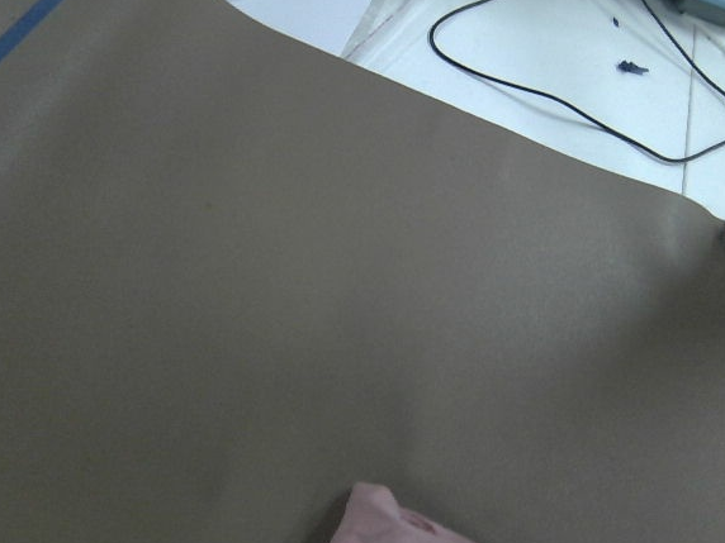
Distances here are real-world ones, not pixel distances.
The point at (129, 398) lies at a distance from the point at (39, 330) of about 4.3 cm.
Comparing how far the point at (129, 398) and the point at (460, 193) are from the camera, the farther is the point at (460, 193).
The distance from the camera to the point at (39, 330) is 21.6 cm.
From the viewpoint of this photo, the point at (439, 306) is 25.8 cm away.
Straight-line distance, the point at (276, 206) to the point at (245, 237): 2.1 cm.
